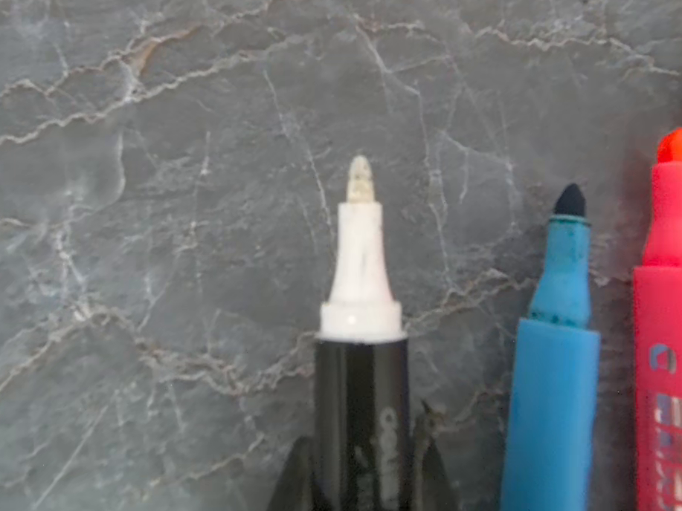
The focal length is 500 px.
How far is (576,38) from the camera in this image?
10.6 centimetres

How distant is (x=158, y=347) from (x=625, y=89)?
11.1 centimetres

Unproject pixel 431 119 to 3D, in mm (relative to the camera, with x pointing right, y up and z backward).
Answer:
(20, 28, -106)

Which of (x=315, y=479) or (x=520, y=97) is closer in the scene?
(x=315, y=479)

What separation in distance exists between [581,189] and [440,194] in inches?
1.09

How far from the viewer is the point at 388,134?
0.106m

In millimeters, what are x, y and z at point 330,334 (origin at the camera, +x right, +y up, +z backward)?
(-1, -10, -77)

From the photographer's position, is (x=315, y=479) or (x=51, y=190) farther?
(x=51, y=190)

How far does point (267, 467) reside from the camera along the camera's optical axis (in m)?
0.105

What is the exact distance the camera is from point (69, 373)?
0.107 meters

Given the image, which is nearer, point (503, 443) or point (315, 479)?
point (315, 479)

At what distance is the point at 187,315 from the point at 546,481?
0.073 metres

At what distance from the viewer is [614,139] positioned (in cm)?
10.5

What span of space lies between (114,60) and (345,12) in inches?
2.03

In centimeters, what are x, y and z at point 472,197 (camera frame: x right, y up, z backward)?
(2.8, 1.2, -10.6)

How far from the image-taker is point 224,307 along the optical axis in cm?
10.6

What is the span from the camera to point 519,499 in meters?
0.095

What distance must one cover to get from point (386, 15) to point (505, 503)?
9.4cm

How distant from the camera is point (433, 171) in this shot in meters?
0.106

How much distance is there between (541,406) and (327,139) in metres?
0.063

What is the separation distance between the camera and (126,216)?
107 millimetres
